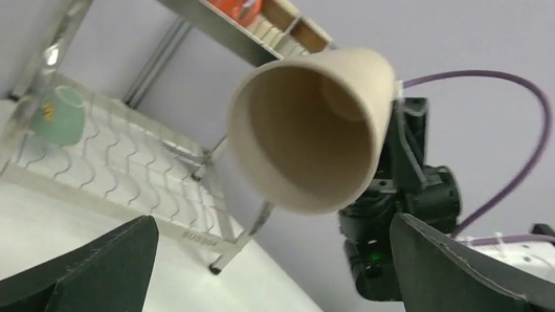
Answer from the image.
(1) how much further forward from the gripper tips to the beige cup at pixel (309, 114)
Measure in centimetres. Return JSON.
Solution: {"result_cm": 13.8}
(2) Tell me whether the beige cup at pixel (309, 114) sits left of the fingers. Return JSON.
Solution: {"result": false}
